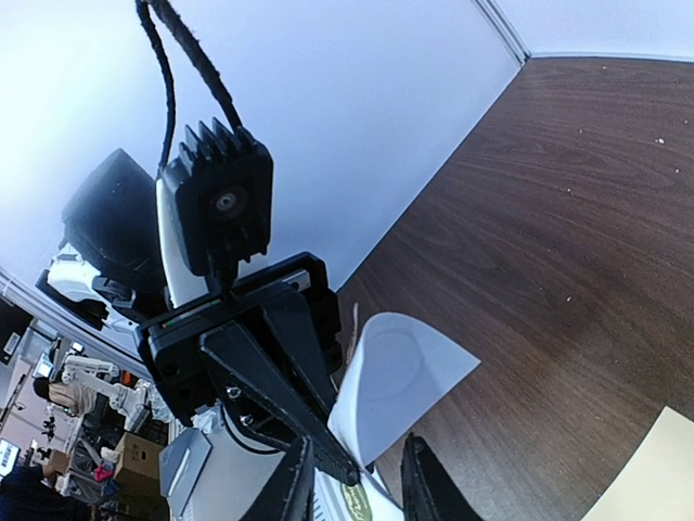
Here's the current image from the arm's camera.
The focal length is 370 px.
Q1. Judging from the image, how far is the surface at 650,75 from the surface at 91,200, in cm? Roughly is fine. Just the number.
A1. 66

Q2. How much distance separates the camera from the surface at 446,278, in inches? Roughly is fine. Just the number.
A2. 19

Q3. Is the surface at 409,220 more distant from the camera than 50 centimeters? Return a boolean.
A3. true

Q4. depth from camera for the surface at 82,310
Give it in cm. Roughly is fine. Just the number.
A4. 39

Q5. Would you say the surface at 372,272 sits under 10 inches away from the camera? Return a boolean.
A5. false

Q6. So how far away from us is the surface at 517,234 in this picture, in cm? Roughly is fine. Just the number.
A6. 43

